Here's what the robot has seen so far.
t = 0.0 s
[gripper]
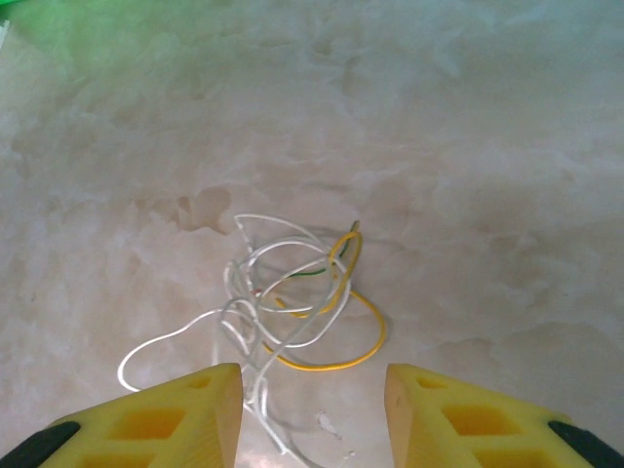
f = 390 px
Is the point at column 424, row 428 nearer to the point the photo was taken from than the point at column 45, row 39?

yes

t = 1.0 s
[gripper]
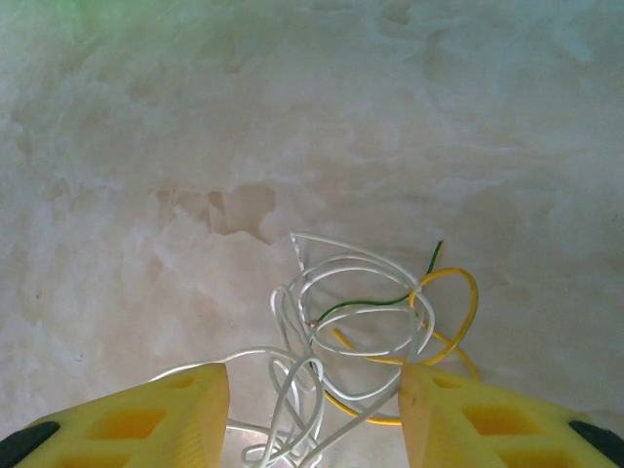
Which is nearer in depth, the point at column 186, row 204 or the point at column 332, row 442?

the point at column 332, row 442

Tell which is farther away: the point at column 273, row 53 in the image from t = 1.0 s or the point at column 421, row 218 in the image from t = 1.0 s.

the point at column 273, row 53 in the image from t = 1.0 s

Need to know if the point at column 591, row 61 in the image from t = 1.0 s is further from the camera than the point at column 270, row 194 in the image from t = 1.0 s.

no

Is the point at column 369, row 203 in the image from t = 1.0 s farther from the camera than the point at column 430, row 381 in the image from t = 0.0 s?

yes

